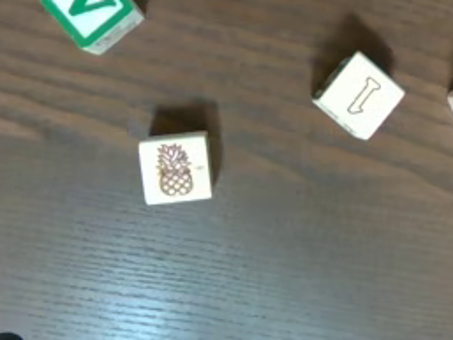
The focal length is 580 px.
<question>Tell me how wide the pineapple block at (x=173, y=155) is.
Options: 3.1 cm | 1.5 cm</question>
<answer>3.1 cm</answer>
<question>How far away does the pineapple block at (x=173, y=155) sit from the point where this was shot?
Options: 49.7 cm | 7.1 cm | 26.0 cm | 13.6 cm</question>
<answer>26.0 cm</answer>
